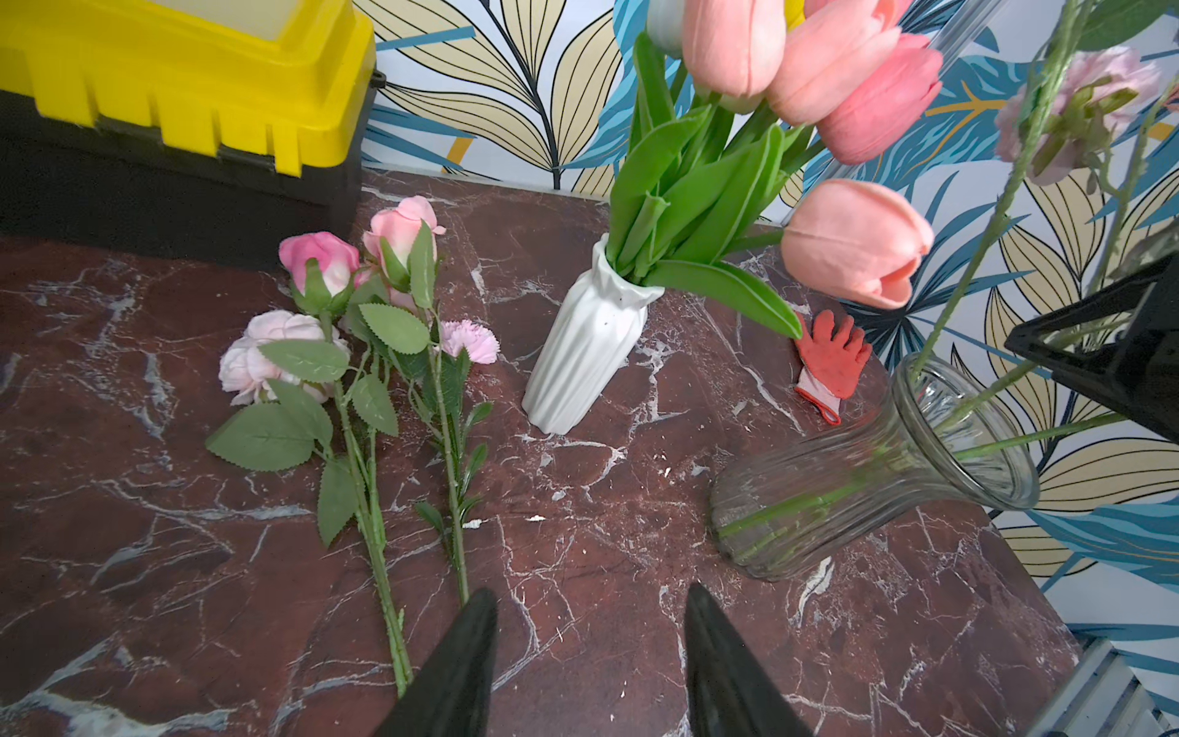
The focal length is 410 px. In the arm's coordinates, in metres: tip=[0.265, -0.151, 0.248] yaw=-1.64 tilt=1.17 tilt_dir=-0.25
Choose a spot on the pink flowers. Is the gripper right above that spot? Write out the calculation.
Pink flowers: pixel (320, 262)
Going straight down, the gripper lands at: (442, 670)
Error right in the picture ≈ -0.144 m
Error up in the picture ≈ 0.221 m
Picture right, in the arm's axes = (cos(yaw), sin(yaw)) = (cos(-1.64), sin(-1.64)) = (-0.069, -0.998)
Picture up, in the arm's axes = (-sin(yaw), cos(yaw)) = (0.998, -0.069)
Move = error right × picture right + error up × picture up = -0.144 × (-0.069, -0.998) + 0.221 × (0.998, -0.069) = (0.230, 0.128) m
New position = tip + move = (0.265, -0.151) + (0.230, 0.128) = (0.495, -0.023) m
Length of the move = √(0.230² + 0.128²) = 0.263 m
Lined up (within 0.02 m)? 0.263 ≥ 0.02, so no
